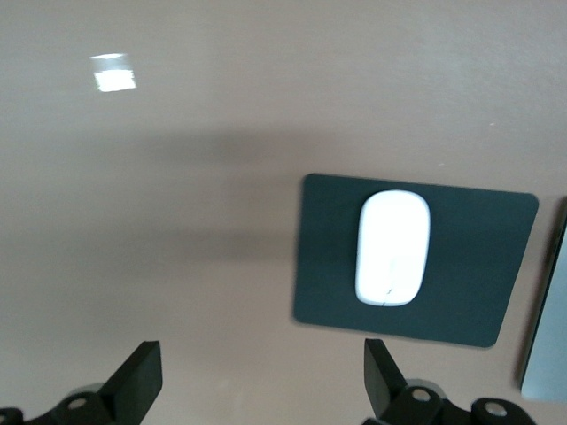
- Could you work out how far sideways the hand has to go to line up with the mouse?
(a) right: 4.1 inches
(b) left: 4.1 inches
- a
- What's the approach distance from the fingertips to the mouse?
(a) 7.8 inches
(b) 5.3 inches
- b
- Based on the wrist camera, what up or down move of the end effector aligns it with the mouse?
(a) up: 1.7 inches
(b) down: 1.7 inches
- a
